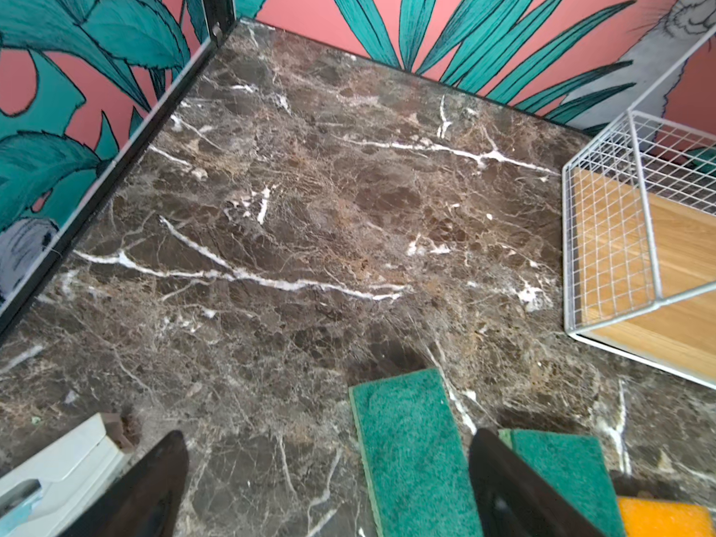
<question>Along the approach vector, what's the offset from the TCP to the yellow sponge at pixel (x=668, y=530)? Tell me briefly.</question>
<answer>Looks like 0.057 meters.</answer>
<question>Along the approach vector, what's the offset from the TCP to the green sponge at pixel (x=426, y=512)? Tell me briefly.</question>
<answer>Looks like 0.058 meters.</answer>
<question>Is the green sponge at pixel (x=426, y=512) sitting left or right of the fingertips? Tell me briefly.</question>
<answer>Confirmed: right.</answer>
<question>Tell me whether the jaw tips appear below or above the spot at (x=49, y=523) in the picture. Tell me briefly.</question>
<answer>The jaw tips appear above the spot at (x=49, y=523) in the picture.</answer>
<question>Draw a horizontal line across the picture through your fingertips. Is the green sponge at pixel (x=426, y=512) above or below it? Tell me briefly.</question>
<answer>The green sponge at pixel (x=426, y=512) appears below the fingertips in the picture.</answer>
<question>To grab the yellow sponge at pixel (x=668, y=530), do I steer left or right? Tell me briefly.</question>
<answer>From what I can see, right.</answer>
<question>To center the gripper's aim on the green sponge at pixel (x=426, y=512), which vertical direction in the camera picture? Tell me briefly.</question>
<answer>Down, in the camera frame.</answer>
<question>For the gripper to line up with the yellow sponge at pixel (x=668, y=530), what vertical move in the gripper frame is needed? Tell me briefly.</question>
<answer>Looks like 0.166 meters down.</answer>
